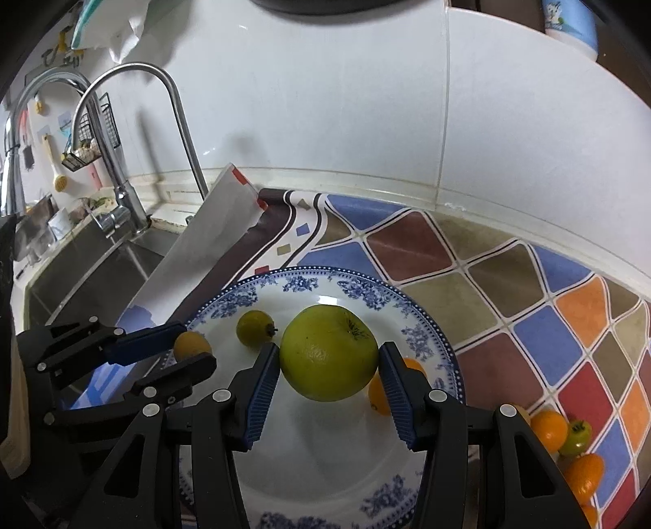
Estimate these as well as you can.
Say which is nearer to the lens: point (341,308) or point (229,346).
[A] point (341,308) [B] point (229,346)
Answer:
A
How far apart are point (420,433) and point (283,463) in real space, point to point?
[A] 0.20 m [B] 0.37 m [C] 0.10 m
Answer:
C
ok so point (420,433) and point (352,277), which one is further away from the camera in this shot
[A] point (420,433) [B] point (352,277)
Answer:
B
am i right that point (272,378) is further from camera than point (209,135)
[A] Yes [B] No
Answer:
B
